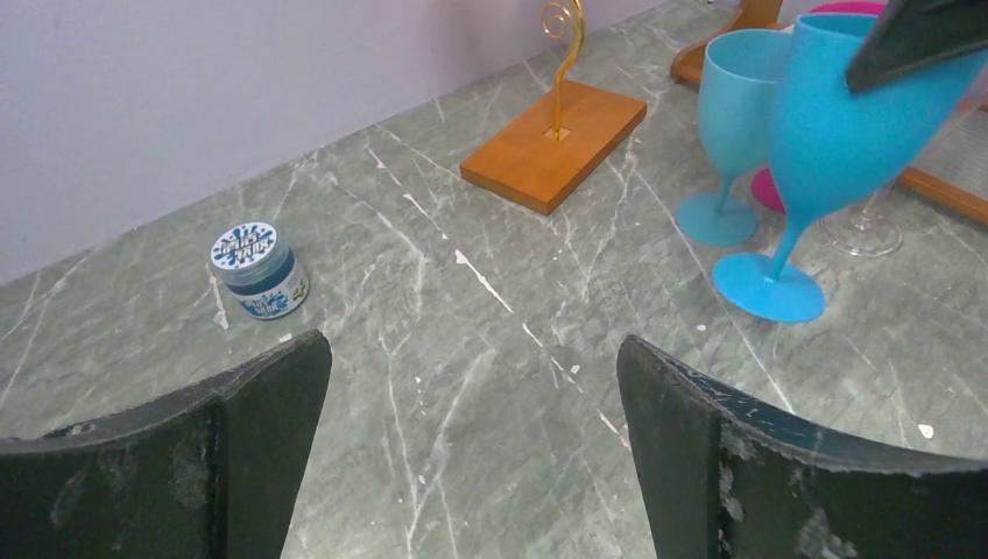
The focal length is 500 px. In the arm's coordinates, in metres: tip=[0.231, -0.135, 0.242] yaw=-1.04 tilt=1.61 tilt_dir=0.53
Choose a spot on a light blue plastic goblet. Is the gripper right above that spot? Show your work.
Light blue plastic goblet: pixel (746, 52)
Spot straight below the gripper: (519, 547)
Gap right in the image ≈ 0.199 m
Gap up in the image ≈ 0.321 m
Image right, in the arm's axes = (cos(yaw), sin(yaw)) = (cos(-1.04), sin(-1.04)) = (0.506, -0.862)
Image up, in the arm's axes = (-sin(yaw), cos(yaw)) = (0.862, 0.506)
Move = gap right × image right + gap up × image up = 0.199 × (0.506, -0.862) + 0.321 × (0.862, 0.506) = (0.377, -0.009) m
New position = tip + move = (0.231, -0.135) + (0.377, -0.009) = (0.608, -0.144) m
Length of the move = √(0.377² + (-0.009)²) = 0.377 m
Lined up (within 0.02 m)? 0.377 ≥ 0.02, so no
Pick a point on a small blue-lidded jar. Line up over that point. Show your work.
Small blue-lidded jar: pixel (252, 256)
Spot straight below the gripper: (519, 547)
Gap right in the image ≈ -0.220 m
Gap up in the image ≈ 0.212 m
Image right, in the arm's axes = (cos(yaw), sin(yaw)) = (cos(-1.04), sin(-1.04)) = (0.506, -0.862)
Image up, in the arm's axes = (-sin(yaw), cos(yaw)) = (0.862, 0.506)
Move = gap right × image right + gap up × image up = -0.220 × (0.506, -0.862) + 0.212 × (0.862, 0.506) = (0.071, 0.297) m
New position = tip + move = (0.231, -0.135) + (0.071, 0.297) = (0.302, 0.162) m
Length of the move = √(0.071² + 0.297²) = 0.305 m
Lined up before moving (within 0.02 m)? 0.305 ≥ 0.02, so no
